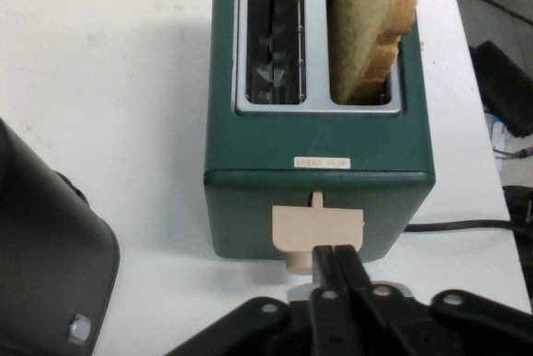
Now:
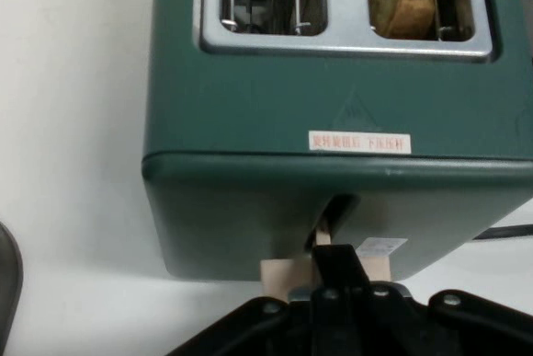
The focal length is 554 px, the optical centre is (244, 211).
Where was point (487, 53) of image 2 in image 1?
[398, 111]
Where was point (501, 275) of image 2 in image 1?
[456, 259]
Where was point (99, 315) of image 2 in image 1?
[169, 286]
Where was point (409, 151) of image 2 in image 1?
[349, 167]
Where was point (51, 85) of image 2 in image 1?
[134, 130]
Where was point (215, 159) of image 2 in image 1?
[242, 173]
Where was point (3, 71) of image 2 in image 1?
[100, 121]
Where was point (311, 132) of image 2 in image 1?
[295, 157]
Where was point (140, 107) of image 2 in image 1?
[195, 143]
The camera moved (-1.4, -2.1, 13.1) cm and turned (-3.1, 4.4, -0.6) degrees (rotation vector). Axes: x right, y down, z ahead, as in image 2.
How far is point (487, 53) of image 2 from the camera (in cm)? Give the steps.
Same point in image 1: (398, 111)
Lens distortion: small
Without the rotation = (398, 111) rotated by (3.1, -4.4, 0.6) degrees = (356, 83)
Shift in x = 356 − 487 = -131 px
Pixels from centre = 356 − 244 = 112 px
Depth = (focal length × move right − pixels from centre × move ahead) ÷ shift = (554 × (-1.4) − 112 × 13.1) ÷ (-131) = (-775.6 − 1467.2) ÷ (-131) = -2242.8 ÷ (-131) = 17.1 cm
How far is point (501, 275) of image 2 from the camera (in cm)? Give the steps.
Same point in image 1: (456, 259)
Lens distortion: small
Without the rotation = (456, 259) rotated by (3.1, -4.4, 0.6) degrees = (408, 230)
Shift in x = 408 − 501 = -93 px
Pixels from centre = 408 − 244 = 164 px
Depth = (focal length × move right − pixels from centre × move ahead) ÷ shift = (554 × (-1.4) − 164 × 13.1) ÷ (-93) = (-775.6 − 2148.4) ÷ (-93) = -2924 ÷ (-93) = 31.4 cm
